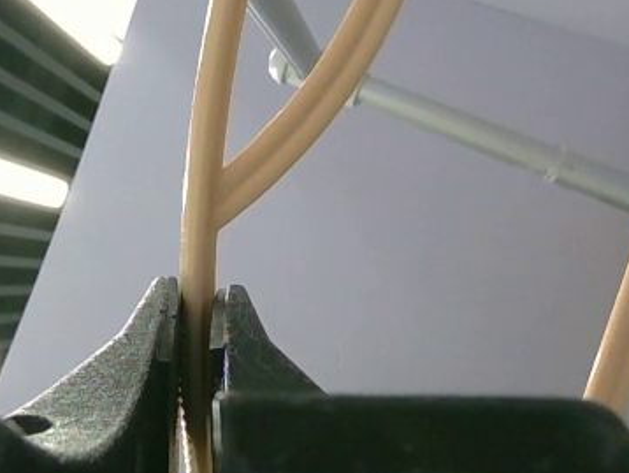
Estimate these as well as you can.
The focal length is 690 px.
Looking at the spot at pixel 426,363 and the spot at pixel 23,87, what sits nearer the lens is the spot at pixel 426,363.
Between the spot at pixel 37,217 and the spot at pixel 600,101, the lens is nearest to the spot at pixel 600,101.
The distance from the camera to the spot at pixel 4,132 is 276.4 cm.
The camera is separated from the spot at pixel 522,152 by 42.1 cm.
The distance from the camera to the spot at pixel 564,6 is 76.4 cm.
